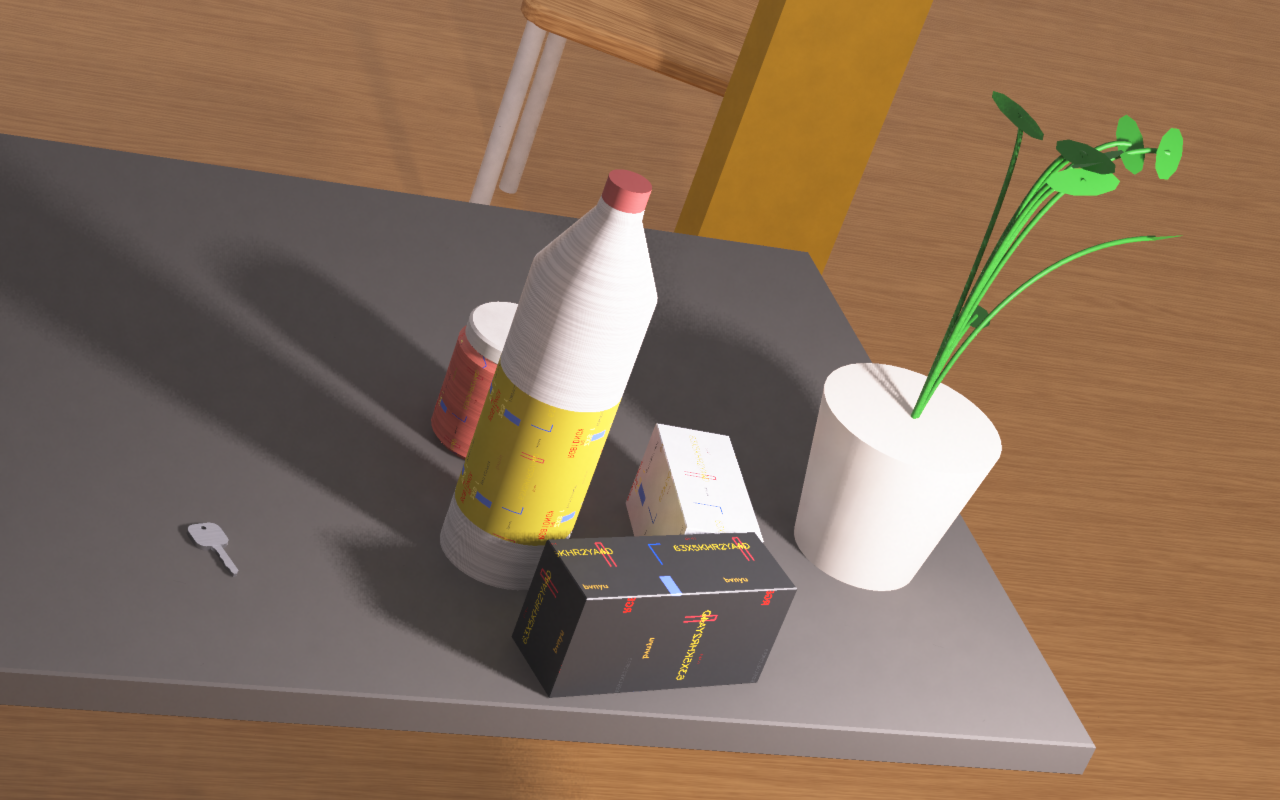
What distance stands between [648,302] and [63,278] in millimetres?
512

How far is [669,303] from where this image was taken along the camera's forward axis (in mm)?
2276

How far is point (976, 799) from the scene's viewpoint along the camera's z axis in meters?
3.051

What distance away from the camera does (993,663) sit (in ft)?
6.441

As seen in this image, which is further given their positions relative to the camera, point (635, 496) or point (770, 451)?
point (770, 451)

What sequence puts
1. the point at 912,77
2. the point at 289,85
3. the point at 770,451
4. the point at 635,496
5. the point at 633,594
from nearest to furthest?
the point at 633,594
the point at 635,496
the point at 770,451
the point at 289,85
the point at 912,77

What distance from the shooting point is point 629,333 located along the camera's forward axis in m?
1.750

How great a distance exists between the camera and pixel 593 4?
11.350ft

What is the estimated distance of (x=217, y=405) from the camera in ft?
6.318

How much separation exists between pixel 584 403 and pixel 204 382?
336mm

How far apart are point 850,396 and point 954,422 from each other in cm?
8.4

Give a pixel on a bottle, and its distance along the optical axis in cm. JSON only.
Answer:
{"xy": [554, 390], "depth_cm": 176.2}

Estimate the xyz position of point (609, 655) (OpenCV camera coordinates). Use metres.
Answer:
(-0.020, 0.171, 1.759)

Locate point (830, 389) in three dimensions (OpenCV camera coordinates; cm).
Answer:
(14.3, -0.8, 196.7)

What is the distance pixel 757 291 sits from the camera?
234.6 centimetres

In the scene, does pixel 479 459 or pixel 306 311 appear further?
pixel 306 311

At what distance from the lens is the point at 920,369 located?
3901 millimetres

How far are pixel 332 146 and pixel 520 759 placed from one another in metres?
1.345
